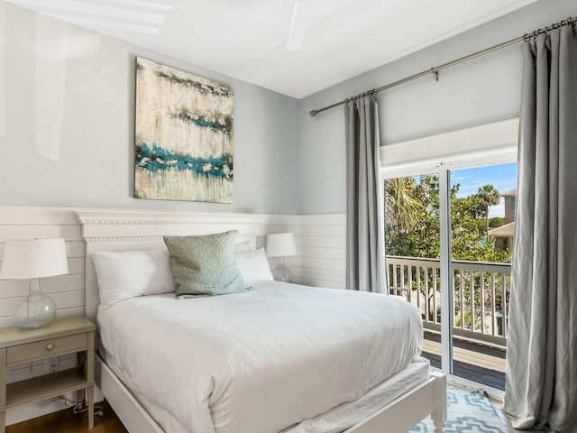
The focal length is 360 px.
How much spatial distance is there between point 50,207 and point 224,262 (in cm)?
125

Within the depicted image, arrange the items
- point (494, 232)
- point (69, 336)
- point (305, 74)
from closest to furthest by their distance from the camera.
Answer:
1. point (69, 336)
2. point (494, 232)
3. point (305, 74)

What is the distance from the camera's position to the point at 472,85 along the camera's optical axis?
2.68 m

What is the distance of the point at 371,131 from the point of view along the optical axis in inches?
129

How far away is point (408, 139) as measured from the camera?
3080 millimetres

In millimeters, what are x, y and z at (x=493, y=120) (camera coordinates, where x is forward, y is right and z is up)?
(2566, 1471, 689)

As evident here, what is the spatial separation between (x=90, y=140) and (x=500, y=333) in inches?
134

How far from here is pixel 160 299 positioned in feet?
7.39

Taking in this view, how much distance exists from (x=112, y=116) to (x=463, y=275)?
304cm

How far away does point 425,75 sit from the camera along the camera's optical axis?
2.94 metres

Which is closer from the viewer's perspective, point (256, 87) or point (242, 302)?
point (242, 302)

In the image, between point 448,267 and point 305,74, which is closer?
point 448,267

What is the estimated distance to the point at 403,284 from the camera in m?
3.25

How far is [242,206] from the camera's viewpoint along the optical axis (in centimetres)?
358

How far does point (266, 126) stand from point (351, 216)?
133cm

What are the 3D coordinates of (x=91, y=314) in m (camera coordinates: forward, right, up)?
(2.54, -1.40, -0.70)

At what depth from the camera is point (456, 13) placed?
2.51 m

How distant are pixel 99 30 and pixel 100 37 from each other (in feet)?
0.18

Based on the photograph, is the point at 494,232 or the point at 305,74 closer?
the point at 494,232

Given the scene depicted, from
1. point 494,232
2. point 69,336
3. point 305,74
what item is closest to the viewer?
point 69,336

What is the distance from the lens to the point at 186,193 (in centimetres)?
313

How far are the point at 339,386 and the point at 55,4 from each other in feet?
9.58

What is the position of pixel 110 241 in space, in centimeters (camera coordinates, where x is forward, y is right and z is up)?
(266, -132, -18)
